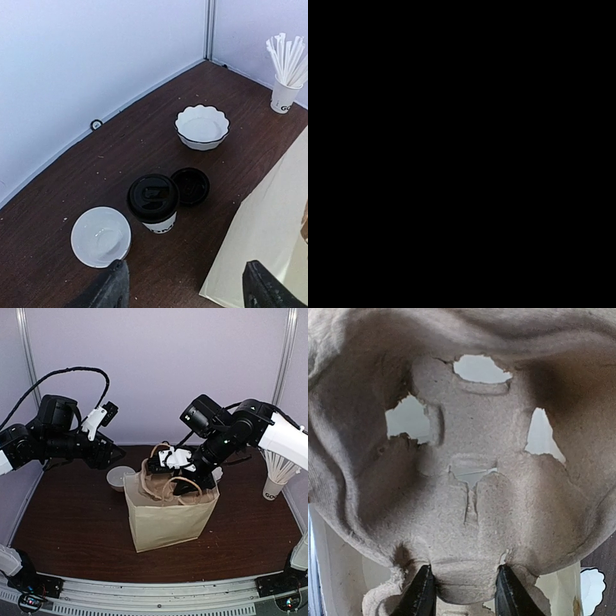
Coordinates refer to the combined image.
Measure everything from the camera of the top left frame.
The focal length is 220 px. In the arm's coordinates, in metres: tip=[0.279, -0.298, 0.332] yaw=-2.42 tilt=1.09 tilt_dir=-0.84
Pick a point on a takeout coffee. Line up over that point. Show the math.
Takeout coffee: at (153, 204)
Going straight down, the gripper lands at: (188, 295)
Offset right in the picture ≈ -0.054 m
Offset up in the picture ≈ 0.131 m
Picture right, in the arm's axes = (cos(yaw), sin(yaw)) = (cos(-2.42), sin(-2.42)) = (-0.751, -0.661)
Picture up, in the arm's axes = (-sin(yaw), cos(yaw)) = (0.661, -0.751)
Move = offset right * picture right + offset up * picture up = -0.054 * (-0.751, -0.661) + 0.131 * (0.661, -0.751) = (0.127, -0.063) m
New position = tip + move = (0.279, -0.298) + (0.127, -0.063) = (0.406, -0.361) m
Length of the move = sqrt(0.127^2 + (-0.063)^2) = 0.142 m
Lined up already (within 0.02 m)? 0.142 >= 0.02, so no
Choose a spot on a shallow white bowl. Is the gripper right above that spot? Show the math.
Shallow white bowl: at (99, 236)
Going straight down, the gripper lands at: (188, 295)
Offset right in the picture ≈ -0.177 m
Offset up in the picture ≈ 0.104 m
Picture right, in the arm's axes = (cos(yaw), sin(yaw)) = (cos(-2.42), sin(-2.42)) = (-0.751, -0.661)
Picture up, in the arm's axes = (-sin(yaw), cos(yaw)) = (0.661, -0.751)
Move = offset right * picture right + offset up * picture up = -0.177 * (-0.751, -0.661) + 0.104 * (0.661, -0.751) = (0.202, 0.039) m
New position = tip + move = (0.279, -0.298) + (0.202, 0.039) = (0.481, -0.259) m
Length of the move = sqrt(0.202^2 + 0.039^2) = 0.206 m
Lined up (within 0.02 m)? 0.206 >= 0.02, so no
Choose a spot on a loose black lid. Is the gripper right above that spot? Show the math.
Loose black lid: at (191, 187)
Going straight down, the gripper lands at: (188, 295)
Offset right in the picture ≈ 0.006 m
Offset up in the picture ≈ 0.228 m
Picture right, in the arm's axes = (cos(yaw), sin(yaw)) = (cos(-2.42), sin(-2.42)) = (-0.751, -0.661)
Picture up, in the arm's axes = (-sin(yaw), cos(yaw)) = (0.661, -0.751)
Move = offset right * picture right + offset up * picture up = 0.006 * (-0.751, -0.661) + 0.228 * (0.661, -0.751) = (0.146, -0.175) m
New position = tip + move = (0.279, -0.298) + (0.146, -0.175) = (0.425, -0.473) m
Length of the move = sqrt(0.146^2 + (-0.175)^2) = 0.228 m
Lined up (within 0.02 m)? 0.228 >= 0.02, so no
